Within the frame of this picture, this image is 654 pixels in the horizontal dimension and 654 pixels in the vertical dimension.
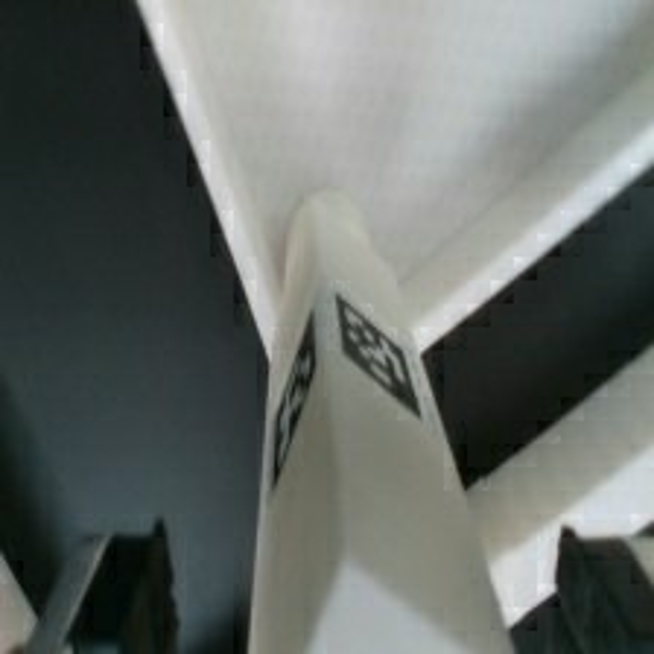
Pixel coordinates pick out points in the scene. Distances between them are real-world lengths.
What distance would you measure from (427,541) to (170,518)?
0.169 m

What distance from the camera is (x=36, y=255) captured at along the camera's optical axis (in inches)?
7.11

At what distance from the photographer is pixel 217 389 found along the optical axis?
0.651 feet

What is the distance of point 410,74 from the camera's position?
0.570 feet

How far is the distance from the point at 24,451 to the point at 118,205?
78 millimetres

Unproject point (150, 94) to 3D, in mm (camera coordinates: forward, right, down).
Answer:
(170, -67, -47)

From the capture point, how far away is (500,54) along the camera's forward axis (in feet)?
0.573

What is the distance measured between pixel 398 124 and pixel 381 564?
0.441 ft

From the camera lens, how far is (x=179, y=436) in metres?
0.202

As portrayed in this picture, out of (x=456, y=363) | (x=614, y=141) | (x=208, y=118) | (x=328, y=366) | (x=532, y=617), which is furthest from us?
(x=532, y=617)

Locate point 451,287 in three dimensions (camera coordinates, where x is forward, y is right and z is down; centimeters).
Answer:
(17.2, 4.5, -0.7)

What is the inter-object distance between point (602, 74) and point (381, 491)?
161mm

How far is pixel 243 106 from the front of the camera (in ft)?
0.566

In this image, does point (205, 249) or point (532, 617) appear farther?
point (532, 617)

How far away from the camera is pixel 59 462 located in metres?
0.201

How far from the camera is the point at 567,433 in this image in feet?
0.683

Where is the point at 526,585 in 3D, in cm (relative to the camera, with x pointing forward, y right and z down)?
(19.6, 8.3, 6.3)

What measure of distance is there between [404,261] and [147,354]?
109 mm

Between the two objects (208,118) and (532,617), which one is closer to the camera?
(208,118)

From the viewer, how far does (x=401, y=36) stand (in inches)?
6.72

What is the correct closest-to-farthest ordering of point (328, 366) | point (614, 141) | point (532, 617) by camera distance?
point (328, 366) → point (614, 141) → point (532, 617)

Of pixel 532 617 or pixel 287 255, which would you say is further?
pixel 532 617

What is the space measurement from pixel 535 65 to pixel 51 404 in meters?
0.210
